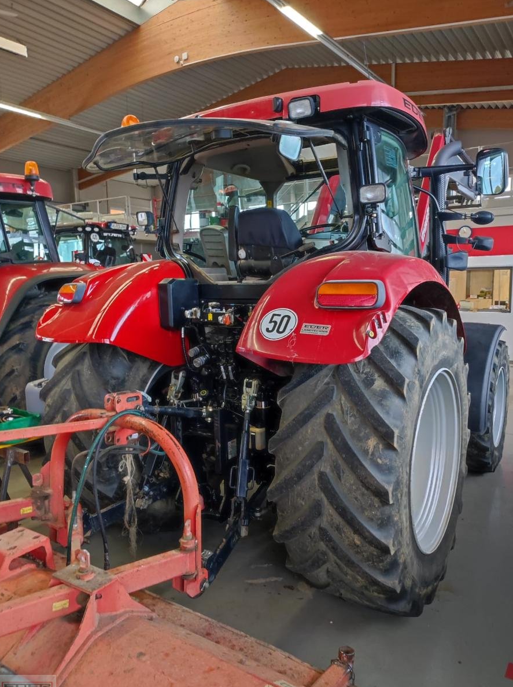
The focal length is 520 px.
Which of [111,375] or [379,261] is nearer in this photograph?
[379,261]

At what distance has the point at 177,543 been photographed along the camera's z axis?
2.54 meters

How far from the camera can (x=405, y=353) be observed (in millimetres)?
1737

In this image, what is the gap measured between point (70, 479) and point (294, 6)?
754 centimetres

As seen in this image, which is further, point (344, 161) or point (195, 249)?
point (195, 249)

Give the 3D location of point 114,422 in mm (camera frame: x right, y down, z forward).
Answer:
(-455, 255, 1676)

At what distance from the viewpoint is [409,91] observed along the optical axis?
405 inches

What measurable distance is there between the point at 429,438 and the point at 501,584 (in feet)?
2.23

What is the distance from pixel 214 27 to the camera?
8588mm

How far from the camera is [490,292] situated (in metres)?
11.6

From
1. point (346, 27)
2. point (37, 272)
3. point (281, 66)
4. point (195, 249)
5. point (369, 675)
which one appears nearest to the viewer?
point (369, 675)

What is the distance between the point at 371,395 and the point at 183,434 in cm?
95

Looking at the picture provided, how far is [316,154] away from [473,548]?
79.6 inches

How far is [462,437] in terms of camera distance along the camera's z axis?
2366mm

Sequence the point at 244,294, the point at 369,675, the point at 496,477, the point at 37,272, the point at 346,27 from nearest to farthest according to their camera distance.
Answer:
the point at 369,675 → the point at 244,294 → the point at 496,477 → the point at 37,272 → the point at 346,27

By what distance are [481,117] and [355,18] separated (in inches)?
246

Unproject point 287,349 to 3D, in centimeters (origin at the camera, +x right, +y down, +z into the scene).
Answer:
(10, 2, 167)

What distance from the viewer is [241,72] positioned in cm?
1235

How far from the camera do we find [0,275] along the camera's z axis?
4.38 meters

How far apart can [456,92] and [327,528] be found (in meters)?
11.2

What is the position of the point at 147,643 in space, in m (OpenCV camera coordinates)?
(-0.26, 0.71, 1.23)

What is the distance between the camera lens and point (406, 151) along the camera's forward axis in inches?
106

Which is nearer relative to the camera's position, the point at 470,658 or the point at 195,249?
the point at 470,658
